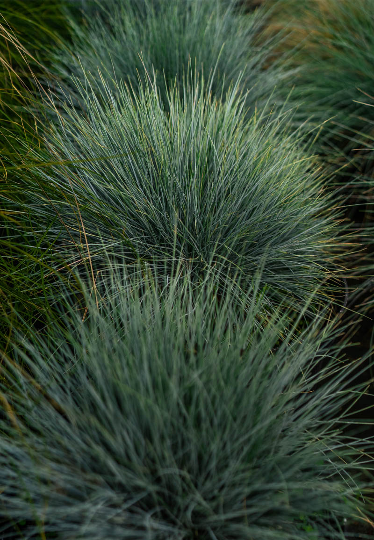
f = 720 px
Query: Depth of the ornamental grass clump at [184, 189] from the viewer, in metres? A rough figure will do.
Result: About 0.80 metres
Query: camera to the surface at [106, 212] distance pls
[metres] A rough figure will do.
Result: About 0.78 metres
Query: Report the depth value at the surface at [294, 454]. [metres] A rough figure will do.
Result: About 0.63 metres
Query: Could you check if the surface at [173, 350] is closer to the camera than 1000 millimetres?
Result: Yes
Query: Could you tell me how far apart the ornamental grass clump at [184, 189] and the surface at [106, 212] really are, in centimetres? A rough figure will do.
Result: About 9 centimetres
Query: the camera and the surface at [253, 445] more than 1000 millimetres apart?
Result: No
